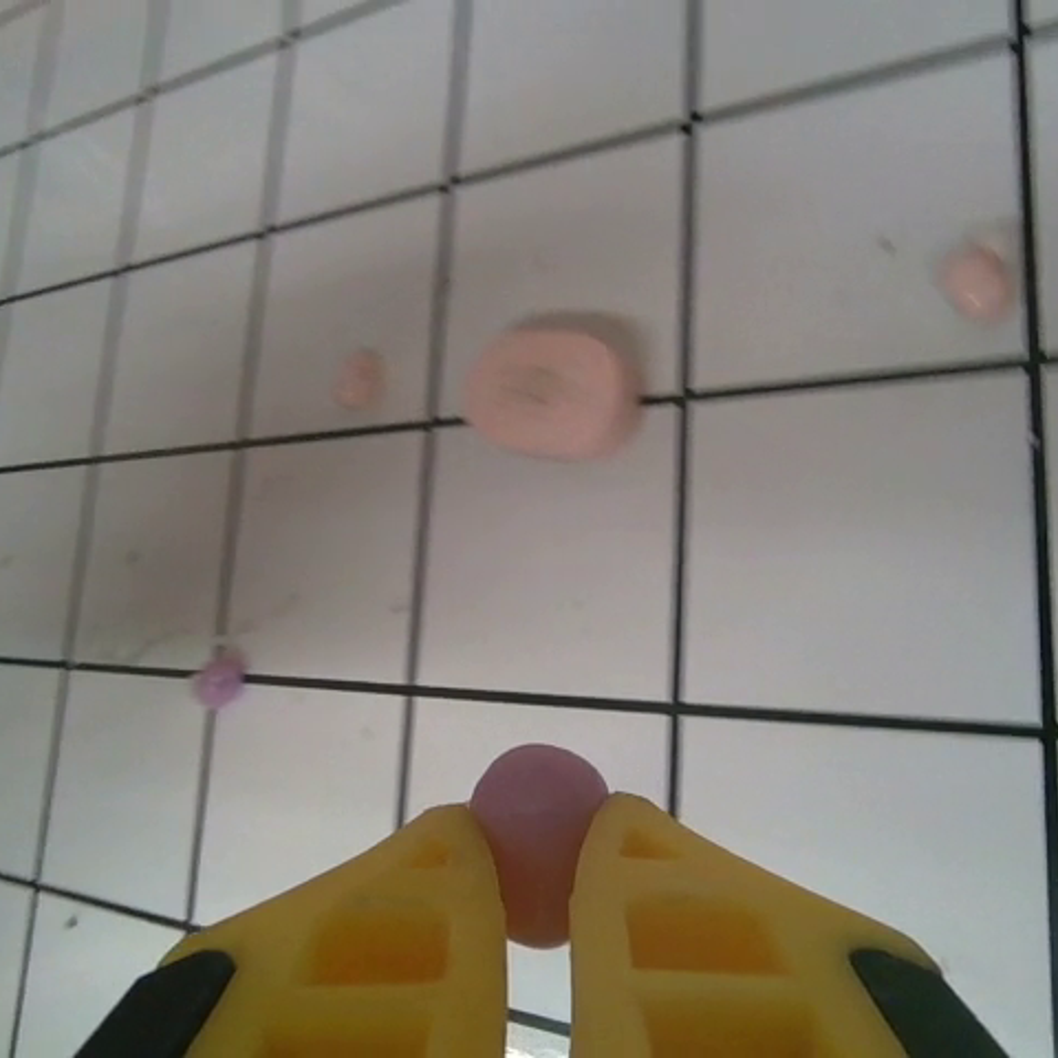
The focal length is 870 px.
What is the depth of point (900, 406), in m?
0.25
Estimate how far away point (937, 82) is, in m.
0.26
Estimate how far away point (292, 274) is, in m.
0.38
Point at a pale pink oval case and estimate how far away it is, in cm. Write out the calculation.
Position in the image: (549, 391)
Edge pixels: (466, 383), (638, 400)
Size in pixels = sqrt((638 - 466)^2 + (400 - 383)^2) = 173 px
True size: about 5.9 cm
Depth = focal length * true size / size in pixels = 870 * 5.9 / 173 = 29.7 cm
